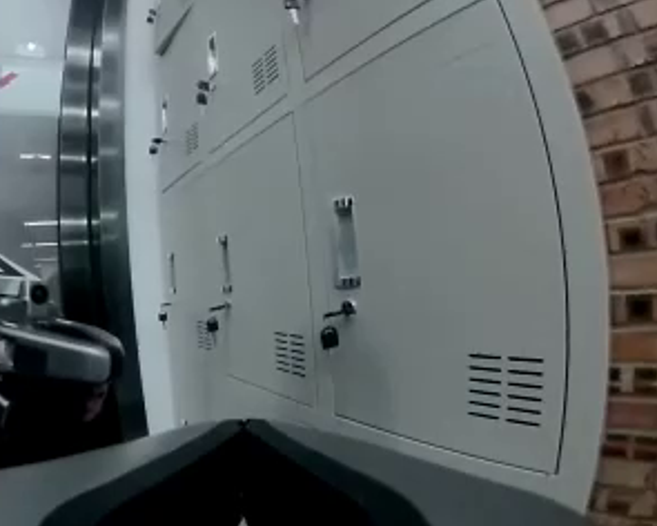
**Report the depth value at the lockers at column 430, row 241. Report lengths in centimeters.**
The camera is 33.9 cm from the lockers at column 430, row 241.

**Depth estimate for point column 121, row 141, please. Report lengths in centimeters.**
That's 75.2 cm.

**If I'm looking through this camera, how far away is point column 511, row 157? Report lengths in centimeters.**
Its depth is about 28.3 cm.

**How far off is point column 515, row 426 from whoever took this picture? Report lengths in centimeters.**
I'd say 28.1 cm.

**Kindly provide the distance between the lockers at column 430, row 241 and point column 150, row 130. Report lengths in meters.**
Around 0.812 m.

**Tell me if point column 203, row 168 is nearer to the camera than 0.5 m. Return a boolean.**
false

